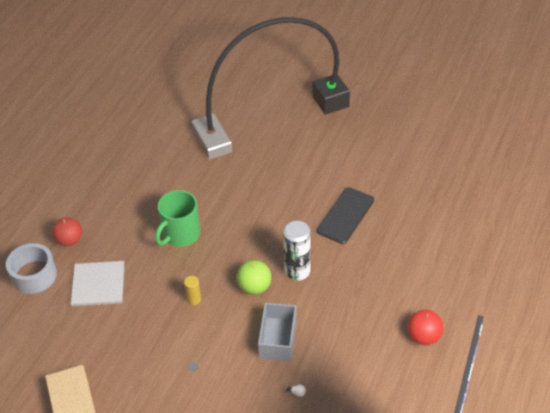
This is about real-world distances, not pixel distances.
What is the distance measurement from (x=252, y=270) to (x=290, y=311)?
0.11 metres

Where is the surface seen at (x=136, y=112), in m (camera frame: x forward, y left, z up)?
(2.348, 0.333, 0.226)

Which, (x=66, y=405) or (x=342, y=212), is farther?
(x=342, y=212)

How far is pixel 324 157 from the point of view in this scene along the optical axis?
223.4 cm

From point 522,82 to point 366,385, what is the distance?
0.94 metres

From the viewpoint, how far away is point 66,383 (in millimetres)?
1819

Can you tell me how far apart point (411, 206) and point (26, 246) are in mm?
820

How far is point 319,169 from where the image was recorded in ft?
7.25

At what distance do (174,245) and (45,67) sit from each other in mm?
690

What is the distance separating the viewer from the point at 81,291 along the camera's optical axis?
199.1 centimetres

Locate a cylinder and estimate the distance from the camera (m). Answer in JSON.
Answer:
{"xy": [192, 290], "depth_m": 1.932}

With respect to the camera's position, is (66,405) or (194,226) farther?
(194,226)

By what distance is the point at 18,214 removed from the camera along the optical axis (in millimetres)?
2142

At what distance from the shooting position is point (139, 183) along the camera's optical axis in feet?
7.20

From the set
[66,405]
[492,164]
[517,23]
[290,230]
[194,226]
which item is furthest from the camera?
[517,23]

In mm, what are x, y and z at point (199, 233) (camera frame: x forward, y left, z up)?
(2091, 160, -58)

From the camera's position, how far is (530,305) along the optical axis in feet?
6.39

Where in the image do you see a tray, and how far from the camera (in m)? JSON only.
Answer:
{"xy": [278, 332], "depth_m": 1.918}

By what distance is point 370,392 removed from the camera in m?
1.83
